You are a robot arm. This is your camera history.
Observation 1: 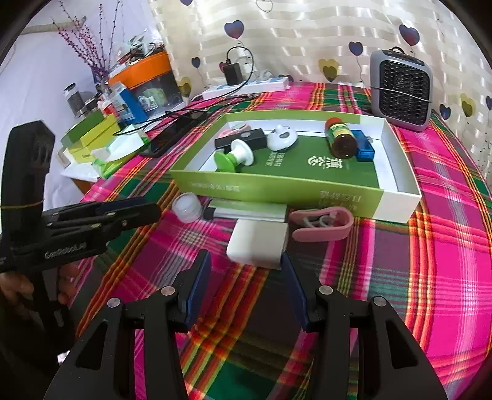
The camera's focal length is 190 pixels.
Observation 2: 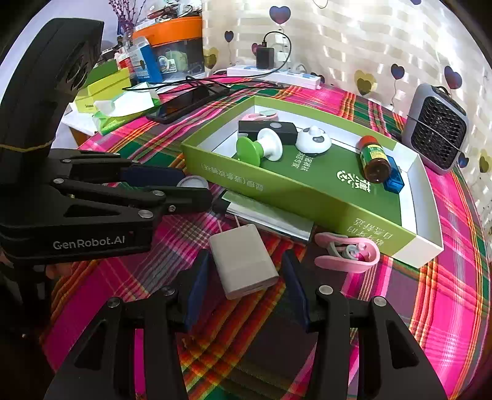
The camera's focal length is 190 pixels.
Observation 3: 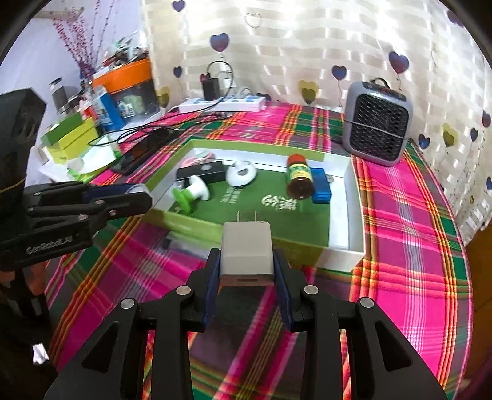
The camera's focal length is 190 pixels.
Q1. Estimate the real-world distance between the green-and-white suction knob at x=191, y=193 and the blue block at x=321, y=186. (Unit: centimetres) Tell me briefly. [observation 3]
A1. Approximately 15.0 centimeters.

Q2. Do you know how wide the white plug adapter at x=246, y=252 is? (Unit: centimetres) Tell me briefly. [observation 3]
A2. 3.1 centimeters

